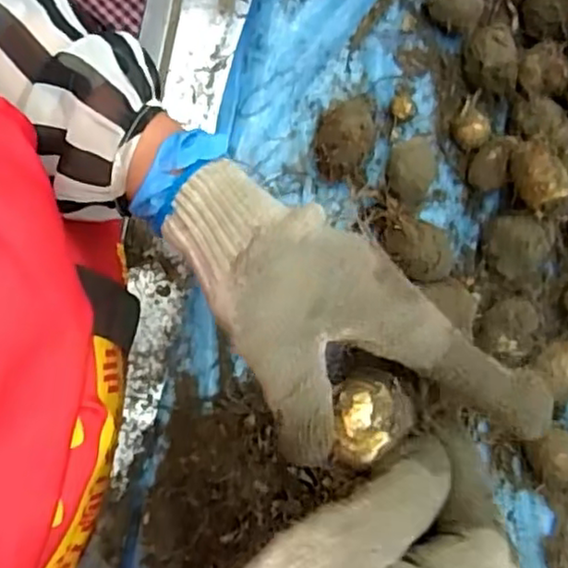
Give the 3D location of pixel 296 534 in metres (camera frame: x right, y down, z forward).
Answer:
(0.004, 0.098, 0.283)

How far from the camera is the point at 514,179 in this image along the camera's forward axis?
460 mm

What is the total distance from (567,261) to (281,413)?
29.7 cm

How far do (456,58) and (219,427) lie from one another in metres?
0.322

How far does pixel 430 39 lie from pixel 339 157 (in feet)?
0.434

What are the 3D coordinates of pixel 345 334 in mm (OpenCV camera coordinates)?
(26, 20, 294)

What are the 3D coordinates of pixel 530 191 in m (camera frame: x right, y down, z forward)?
(0.166, -0.065, 0.456)

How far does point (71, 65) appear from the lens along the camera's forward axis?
30.4 centimetres

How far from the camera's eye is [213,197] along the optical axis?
0.301 m

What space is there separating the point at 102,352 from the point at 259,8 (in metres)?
0.293

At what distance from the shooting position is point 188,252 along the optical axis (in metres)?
0.305

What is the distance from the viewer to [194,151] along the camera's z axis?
29.8cm

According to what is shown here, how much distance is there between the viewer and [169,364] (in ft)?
1.570

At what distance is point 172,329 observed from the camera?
1.574 ft

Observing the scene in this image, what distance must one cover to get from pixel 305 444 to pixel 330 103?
0.292m

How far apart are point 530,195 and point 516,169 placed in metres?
0.020

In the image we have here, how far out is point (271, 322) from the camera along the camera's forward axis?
0.948ft

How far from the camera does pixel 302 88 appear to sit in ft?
1.626
